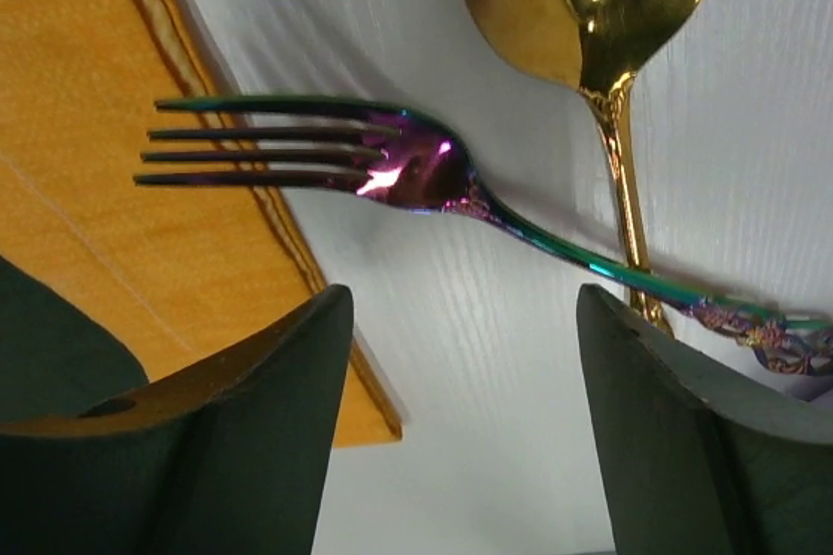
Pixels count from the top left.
A hand reaching in from which edge of the photo is less likely to knock the orange placemat at (184, 272), left or right? Answer: right
Say someone nudges the orange placemat at (184, 272) straight away from the middle of the picture. Would it slide right or left? Answer: left
